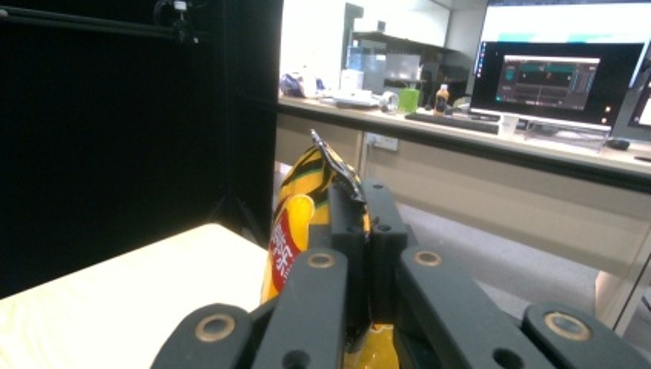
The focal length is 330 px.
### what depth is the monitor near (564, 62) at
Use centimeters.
142.2

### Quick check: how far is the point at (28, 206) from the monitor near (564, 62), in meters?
2.069

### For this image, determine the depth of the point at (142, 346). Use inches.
16.3

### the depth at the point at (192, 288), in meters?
0.521

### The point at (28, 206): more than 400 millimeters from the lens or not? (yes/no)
yes

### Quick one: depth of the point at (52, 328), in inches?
16.9

